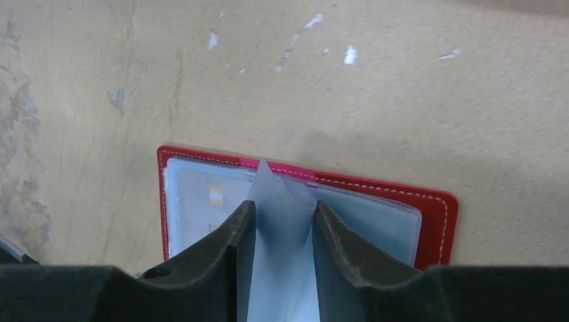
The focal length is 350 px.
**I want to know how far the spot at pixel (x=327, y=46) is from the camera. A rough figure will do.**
14 centimetres.

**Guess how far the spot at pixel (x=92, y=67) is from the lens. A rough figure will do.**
It's about 22 centimetres away.

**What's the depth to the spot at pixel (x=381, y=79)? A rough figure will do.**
The camera is 14 centimetres from the spot at pixel (x=381, y=79).

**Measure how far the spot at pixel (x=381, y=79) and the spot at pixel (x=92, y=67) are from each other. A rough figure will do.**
I'd say 18 centimetres.

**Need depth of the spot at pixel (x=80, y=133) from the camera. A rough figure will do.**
It's 24 centimetres away.

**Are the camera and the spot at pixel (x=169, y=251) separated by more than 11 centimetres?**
Yes.

